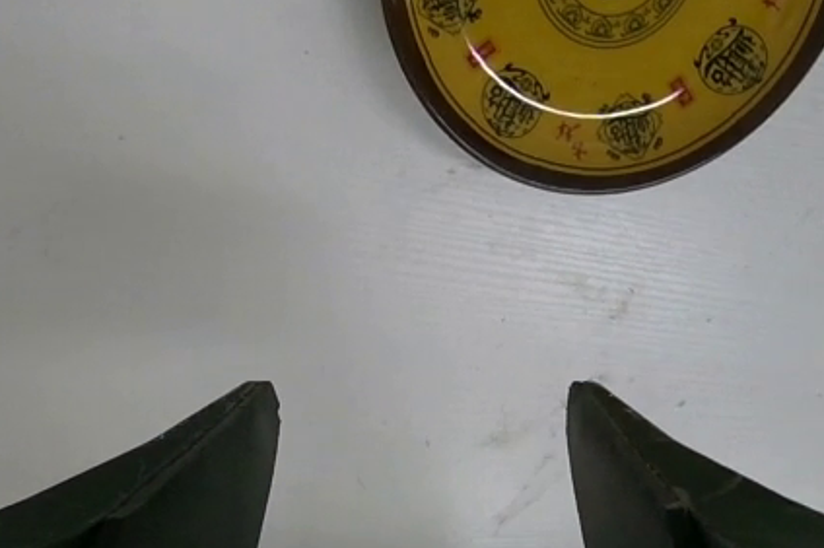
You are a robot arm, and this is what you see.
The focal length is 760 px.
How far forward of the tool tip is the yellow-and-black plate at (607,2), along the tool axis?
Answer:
146 mm forward.
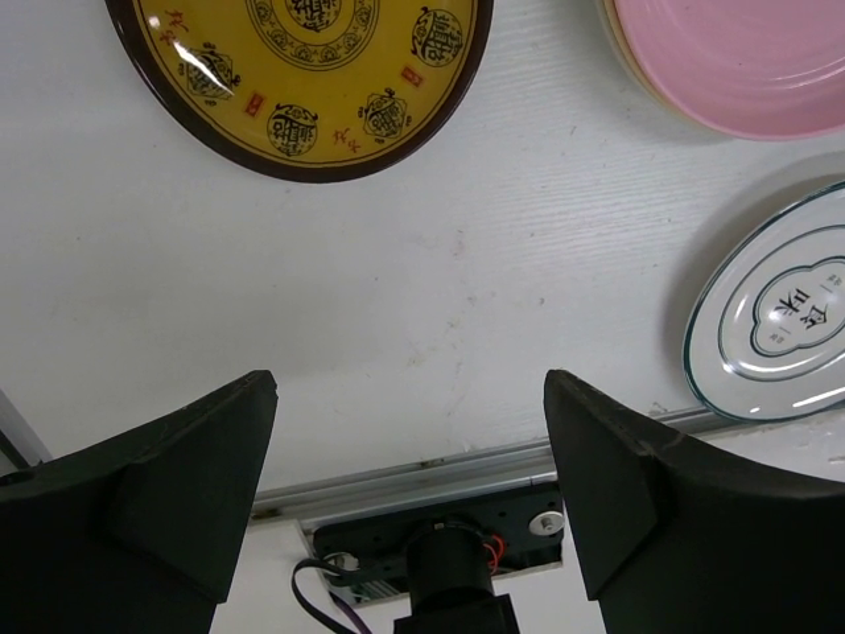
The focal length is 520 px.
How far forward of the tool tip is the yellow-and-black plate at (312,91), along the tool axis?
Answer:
145 mm forward.
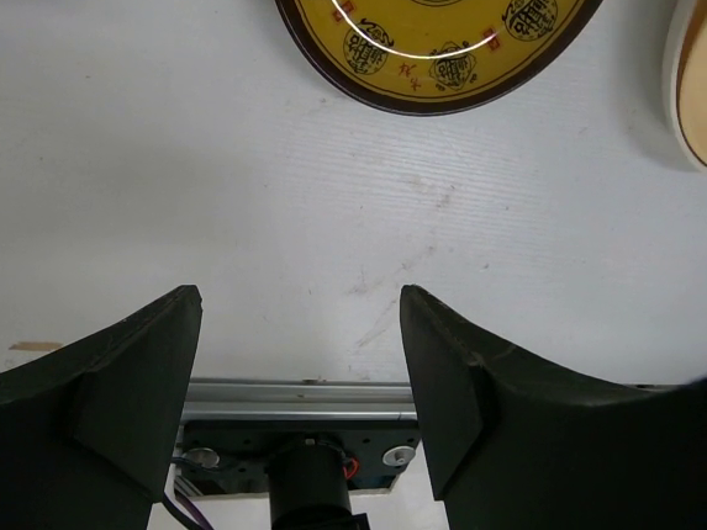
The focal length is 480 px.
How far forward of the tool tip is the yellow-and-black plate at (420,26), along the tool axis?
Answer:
130 mm forward.
